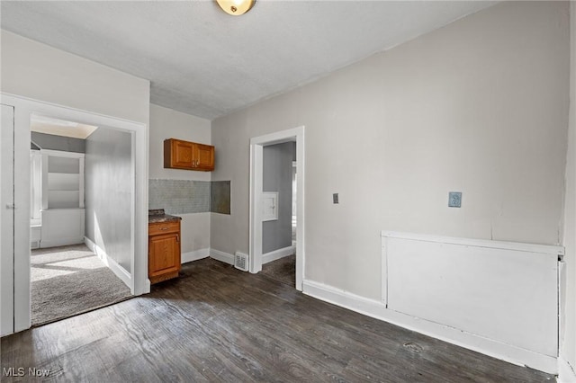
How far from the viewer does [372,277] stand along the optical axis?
2.42 meters

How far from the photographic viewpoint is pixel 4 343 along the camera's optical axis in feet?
6.29

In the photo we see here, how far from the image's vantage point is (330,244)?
2.76 metres

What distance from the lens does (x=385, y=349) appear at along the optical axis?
190 centimetres

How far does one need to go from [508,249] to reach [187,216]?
4329 millimetres

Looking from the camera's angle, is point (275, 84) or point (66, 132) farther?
point (66, 132)

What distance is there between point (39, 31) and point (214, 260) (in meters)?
3.65

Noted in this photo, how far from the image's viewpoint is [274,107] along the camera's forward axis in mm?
3385

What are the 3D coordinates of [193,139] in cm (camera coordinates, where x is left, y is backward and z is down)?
(180, -434, -99)

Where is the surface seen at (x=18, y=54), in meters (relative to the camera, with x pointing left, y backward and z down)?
(2.49, -2.10, -1.27)

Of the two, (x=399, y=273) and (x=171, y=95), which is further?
(x=171, y=95)

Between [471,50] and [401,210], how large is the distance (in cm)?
146

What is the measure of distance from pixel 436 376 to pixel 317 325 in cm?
99

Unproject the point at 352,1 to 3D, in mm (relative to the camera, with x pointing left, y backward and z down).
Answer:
(-488, -1723, -1443)

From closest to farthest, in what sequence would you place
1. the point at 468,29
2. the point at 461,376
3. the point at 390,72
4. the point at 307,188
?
the point at 461,376
the point at 468,29
the point at 390,72
the point at 307,188

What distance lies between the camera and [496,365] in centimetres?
171

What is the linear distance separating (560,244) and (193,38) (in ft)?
11.1

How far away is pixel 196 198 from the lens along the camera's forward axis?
4367 millimetres

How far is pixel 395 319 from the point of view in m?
2.26

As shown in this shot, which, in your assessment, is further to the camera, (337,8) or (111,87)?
(111,87)

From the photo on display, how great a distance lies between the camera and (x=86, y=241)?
5.38 meters

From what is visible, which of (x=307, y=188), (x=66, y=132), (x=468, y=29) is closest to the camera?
(x=468, y=29)

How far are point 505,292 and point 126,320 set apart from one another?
340cm
